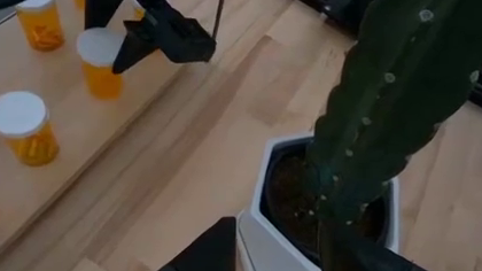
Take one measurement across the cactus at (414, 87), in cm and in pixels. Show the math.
Real span ≈ 6.7 cm
Endpoints: (350, 50), (455, 111)
Span in the image = sqrt((455 - 350)^2 + (111 - 50)^2) = 121 px
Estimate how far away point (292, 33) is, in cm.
60.9
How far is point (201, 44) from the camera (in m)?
0.315
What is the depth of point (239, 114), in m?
0.511
